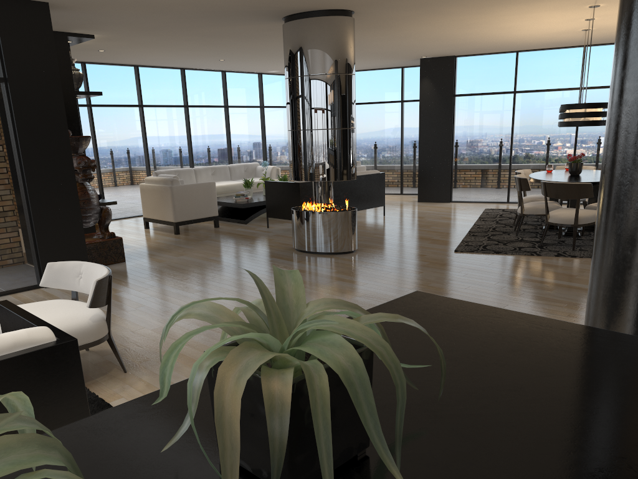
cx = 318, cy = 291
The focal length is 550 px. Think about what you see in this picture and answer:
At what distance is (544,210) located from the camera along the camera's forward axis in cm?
717

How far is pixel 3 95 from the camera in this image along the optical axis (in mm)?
5223

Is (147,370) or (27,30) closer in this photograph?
(147,370)

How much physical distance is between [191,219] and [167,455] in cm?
825

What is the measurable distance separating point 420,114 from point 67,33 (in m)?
6.49

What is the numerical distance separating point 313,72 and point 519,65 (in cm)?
554

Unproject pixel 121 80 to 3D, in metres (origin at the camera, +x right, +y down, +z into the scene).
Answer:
(-3.58, -3.84, 9.98)

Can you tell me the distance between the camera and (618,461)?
0.68 metres

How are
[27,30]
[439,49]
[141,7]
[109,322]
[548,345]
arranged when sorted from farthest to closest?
[439,49] > [141,7] > [27,30] > [109,322] > [548,345]

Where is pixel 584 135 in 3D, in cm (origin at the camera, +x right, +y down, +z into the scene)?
(478, -283, 989)

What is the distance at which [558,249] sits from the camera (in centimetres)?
658

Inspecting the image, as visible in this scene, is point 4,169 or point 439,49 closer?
point 4,169

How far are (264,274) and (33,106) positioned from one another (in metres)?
2.78

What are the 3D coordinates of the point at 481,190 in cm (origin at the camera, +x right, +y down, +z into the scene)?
(321, -200, 1084)

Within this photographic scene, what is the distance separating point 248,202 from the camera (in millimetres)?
9309

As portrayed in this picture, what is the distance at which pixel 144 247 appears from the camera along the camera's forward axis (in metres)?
7.65

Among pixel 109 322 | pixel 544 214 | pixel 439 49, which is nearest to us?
pixel 109 322

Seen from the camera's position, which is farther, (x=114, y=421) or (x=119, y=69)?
(x=119, y=69)

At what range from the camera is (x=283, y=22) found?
6641 mm

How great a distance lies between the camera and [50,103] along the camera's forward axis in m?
5.44

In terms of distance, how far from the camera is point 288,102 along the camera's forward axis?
21.6ft

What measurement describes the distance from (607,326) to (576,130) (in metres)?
9.13

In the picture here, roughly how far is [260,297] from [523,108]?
24.5 ft
